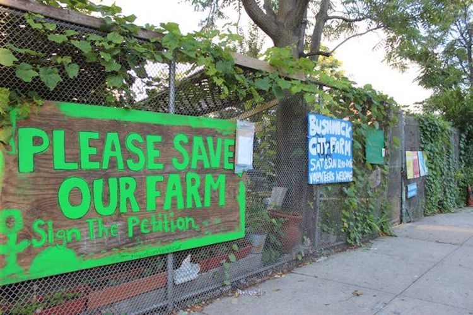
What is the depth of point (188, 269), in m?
3.951
